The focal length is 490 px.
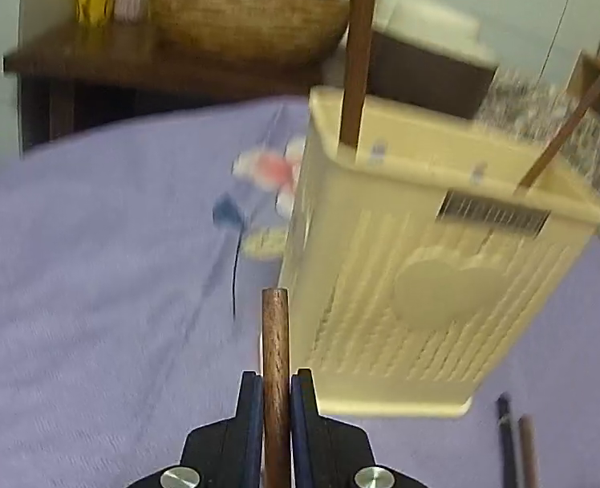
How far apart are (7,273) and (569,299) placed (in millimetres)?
475

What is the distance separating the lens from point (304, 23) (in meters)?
0.746

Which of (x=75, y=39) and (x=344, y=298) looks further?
(x=75, y=39)

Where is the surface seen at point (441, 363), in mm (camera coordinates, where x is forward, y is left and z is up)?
(256, -78, -64)

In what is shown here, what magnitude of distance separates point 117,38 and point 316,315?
81.2 cm

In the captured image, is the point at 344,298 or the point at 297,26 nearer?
the point at 344,298

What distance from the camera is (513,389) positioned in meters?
0.313

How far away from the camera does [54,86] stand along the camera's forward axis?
29.04 inches

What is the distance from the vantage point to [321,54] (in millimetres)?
848

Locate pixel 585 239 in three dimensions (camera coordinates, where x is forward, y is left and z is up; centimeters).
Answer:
(20.7, -13.6, 0.3)

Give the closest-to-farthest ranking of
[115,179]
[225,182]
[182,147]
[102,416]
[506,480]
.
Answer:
[102,416] → [506,480] → [115,179] → [225,182] → [182,147]

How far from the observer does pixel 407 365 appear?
253 millimetres

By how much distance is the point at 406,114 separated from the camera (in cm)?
24.0

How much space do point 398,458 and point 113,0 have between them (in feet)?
3.393

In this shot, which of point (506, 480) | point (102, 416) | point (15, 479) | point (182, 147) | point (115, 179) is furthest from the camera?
point (182, 147)

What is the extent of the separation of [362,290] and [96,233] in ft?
0.722

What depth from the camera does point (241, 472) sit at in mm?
78

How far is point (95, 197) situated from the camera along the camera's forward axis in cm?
37.7

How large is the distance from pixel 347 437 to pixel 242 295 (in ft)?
0.792

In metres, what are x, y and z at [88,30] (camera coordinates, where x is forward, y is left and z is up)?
(0.849, 0.414, 0.427)

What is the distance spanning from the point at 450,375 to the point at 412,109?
1.935 feet

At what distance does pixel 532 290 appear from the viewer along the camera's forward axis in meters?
0.227

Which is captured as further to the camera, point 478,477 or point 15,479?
point 478,477
